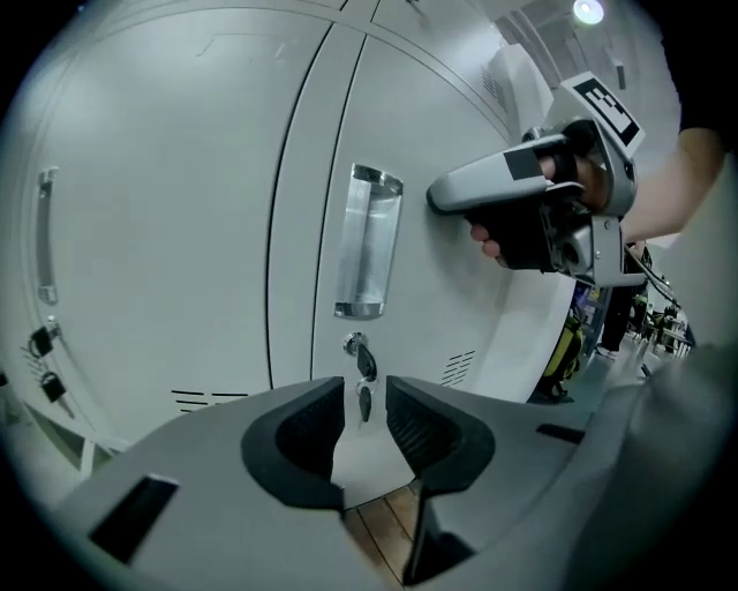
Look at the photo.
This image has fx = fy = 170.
**Give the depth of pixel (278, 216) relative to the camera. Tell me briefly.**
0.098 m from the camera.

**Depth-wise, which is further back, pixel (397, 193) or pixel (431, 341)? Tell me briefly.**
Pixel (431, 341) is more distant.

**Pixel (243, 292) nearer to the lens than pixel (388, 264)?**
Yep

